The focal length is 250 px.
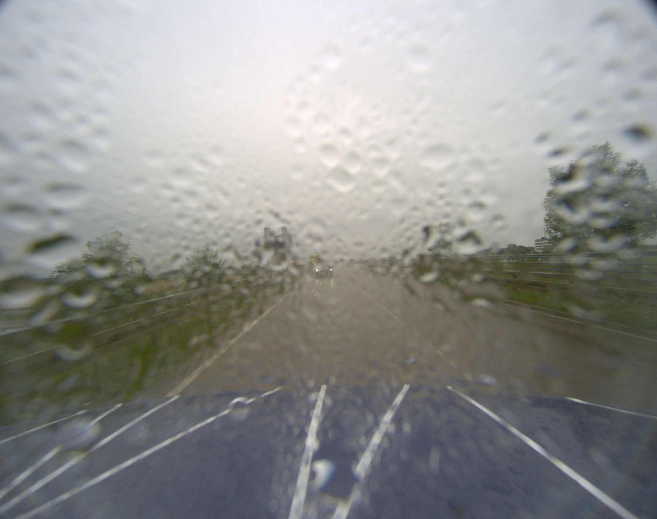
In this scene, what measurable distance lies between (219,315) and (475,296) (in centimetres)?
926

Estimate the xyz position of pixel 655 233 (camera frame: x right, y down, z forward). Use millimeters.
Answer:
(14397, -1128, 11046)

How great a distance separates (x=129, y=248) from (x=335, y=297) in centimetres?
867

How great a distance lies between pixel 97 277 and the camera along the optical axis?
28.1 ft

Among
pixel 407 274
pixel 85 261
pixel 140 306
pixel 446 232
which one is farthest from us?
pixel 446 232

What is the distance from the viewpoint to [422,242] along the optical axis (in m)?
34.3

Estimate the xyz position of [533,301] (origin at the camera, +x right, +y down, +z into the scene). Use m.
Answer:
(6.26, 1.27, 7.57)

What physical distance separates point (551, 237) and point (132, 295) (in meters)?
20.2

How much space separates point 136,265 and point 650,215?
22.4 meters

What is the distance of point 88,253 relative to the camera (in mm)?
9408

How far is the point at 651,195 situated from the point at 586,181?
2.23 m

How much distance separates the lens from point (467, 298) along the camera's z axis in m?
9.93

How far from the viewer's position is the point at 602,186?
11415mm

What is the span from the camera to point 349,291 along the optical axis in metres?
12.9

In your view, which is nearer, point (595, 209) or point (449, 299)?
point (449, 299)

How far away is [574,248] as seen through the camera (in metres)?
13.0

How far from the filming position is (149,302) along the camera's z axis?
9454 millimetres

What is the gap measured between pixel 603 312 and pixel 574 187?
32.1ft

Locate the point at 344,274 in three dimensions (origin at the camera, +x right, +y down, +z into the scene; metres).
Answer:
(1.72, 1.66, 26.69)

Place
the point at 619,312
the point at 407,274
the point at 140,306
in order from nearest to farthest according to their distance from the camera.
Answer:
the point at 619,312 → the point at 140,306 → the point at 407,274

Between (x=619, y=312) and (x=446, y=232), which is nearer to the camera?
(x=619, y=312)

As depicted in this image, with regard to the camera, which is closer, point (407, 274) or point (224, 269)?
point (407, 274)

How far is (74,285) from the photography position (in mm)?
8419
